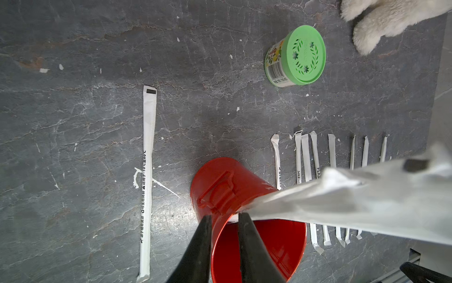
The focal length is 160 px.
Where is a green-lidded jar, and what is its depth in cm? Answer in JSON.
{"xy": [294, 64], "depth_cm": 20.2}
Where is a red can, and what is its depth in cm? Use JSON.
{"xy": [225, 188], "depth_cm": 14.7}
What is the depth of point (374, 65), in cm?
34.0
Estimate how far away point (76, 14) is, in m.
0.161
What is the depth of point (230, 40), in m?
0.221
